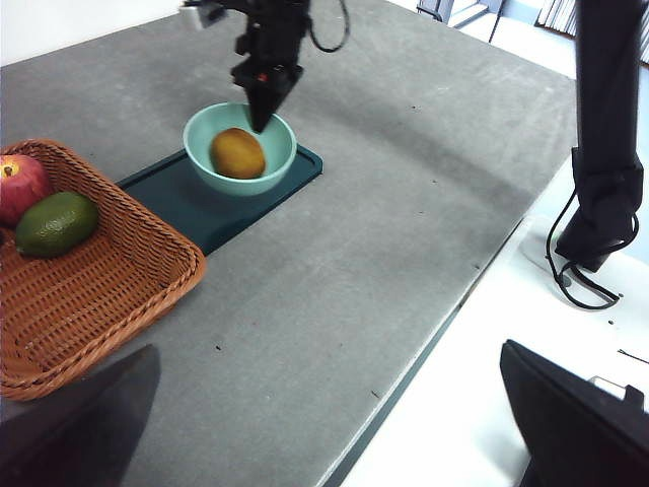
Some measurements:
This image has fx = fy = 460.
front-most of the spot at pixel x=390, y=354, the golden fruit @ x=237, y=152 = The spot at pixel x=390, y=354.
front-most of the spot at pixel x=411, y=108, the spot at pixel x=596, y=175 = The spot at pixel x=596, y=175.
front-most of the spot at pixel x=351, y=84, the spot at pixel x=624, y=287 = The spot at pixel x=624, y=287.
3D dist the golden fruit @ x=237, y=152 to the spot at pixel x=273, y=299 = 191 mm.
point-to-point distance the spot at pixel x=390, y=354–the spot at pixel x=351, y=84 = 538 mm.
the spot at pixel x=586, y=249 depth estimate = 546 mm.
